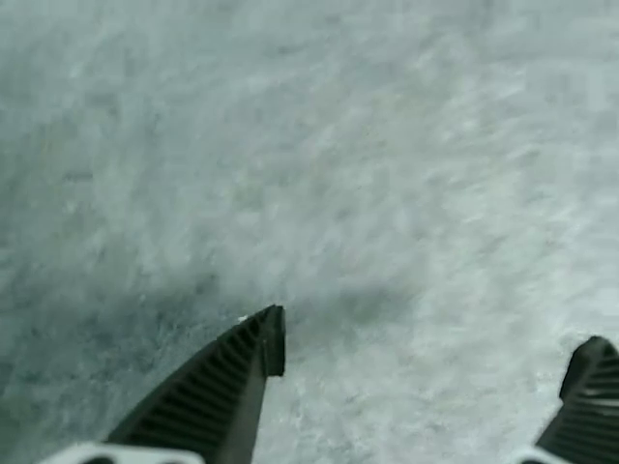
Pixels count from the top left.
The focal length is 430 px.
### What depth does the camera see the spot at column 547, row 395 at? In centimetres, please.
Around 16.3 cm.

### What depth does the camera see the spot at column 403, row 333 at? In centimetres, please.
Around 15.8 cm.

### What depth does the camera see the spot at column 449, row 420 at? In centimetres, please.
Around 16.0 cm.

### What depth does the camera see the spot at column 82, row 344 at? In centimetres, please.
Around 14.9 cm.

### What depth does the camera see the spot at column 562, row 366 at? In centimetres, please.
Around 16.4 cm.

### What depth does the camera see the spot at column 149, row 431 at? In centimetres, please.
Around 7.9 cm.

